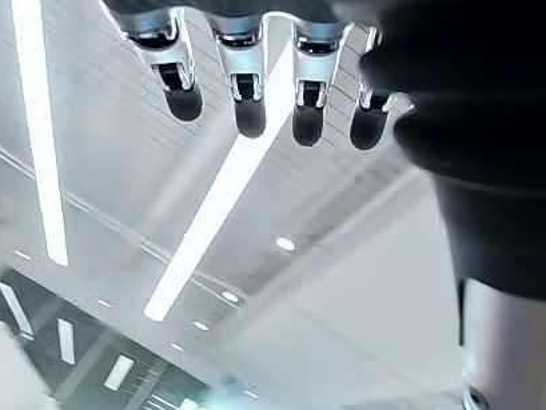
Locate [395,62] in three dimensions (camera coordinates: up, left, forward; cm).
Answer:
(2.3, -1.9, 6.8)

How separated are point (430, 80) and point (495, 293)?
0.128ft

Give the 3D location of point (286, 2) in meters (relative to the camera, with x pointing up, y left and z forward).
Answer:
(0.038, -0.003, 0.083)

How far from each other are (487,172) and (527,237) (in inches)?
0.50

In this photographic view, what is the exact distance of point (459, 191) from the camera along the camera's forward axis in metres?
0.072

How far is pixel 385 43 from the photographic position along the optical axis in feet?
0.229

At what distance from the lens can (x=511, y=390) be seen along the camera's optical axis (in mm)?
90

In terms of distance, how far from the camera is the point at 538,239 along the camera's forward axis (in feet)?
0.215

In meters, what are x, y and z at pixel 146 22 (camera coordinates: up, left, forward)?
(0.041, 0.028, 0.097)

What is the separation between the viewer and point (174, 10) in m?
0.097

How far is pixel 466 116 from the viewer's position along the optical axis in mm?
64

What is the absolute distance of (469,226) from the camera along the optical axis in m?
0.075

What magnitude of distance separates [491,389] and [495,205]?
0.051m

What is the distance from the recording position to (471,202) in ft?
0.233

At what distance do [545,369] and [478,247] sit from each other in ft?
0.104

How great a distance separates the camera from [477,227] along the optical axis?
0.241ft
